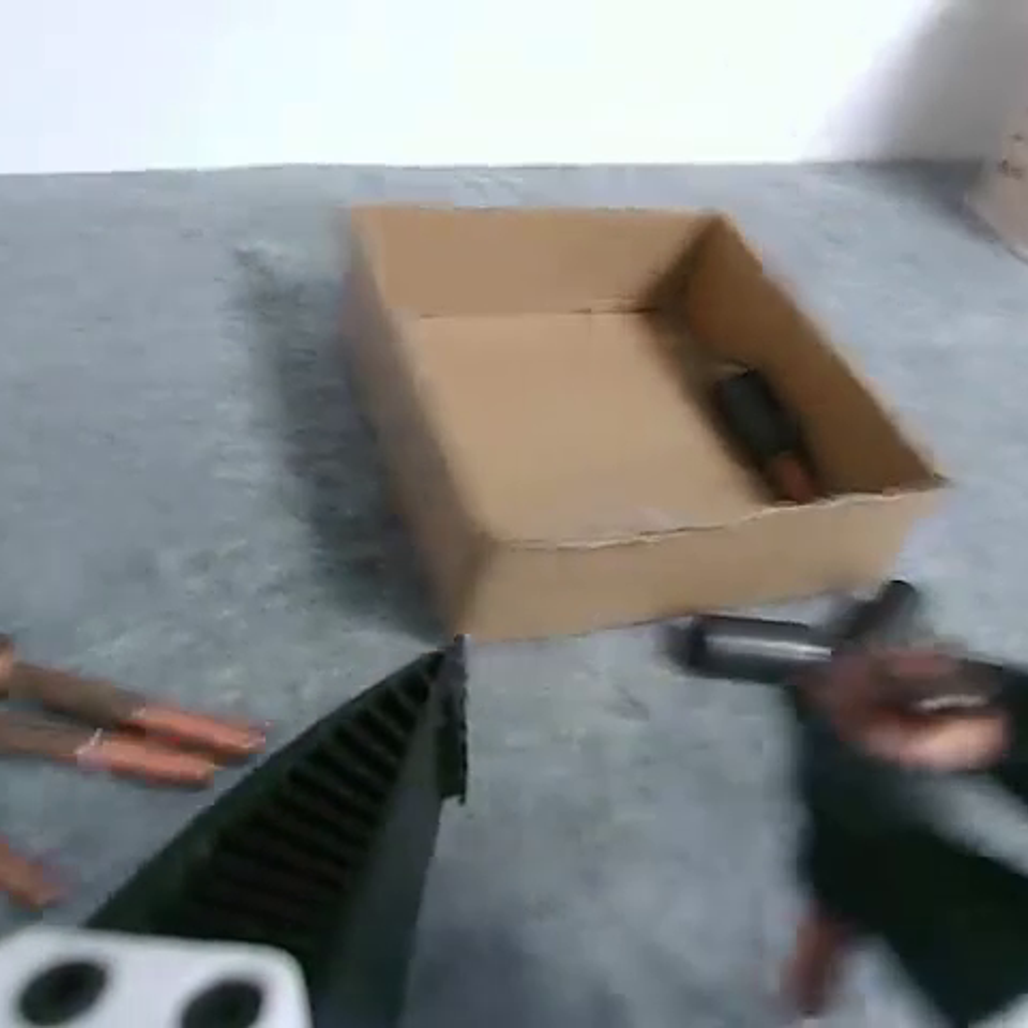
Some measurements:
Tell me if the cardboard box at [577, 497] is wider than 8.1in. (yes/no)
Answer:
no
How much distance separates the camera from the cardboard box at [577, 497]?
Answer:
approx. 265mm
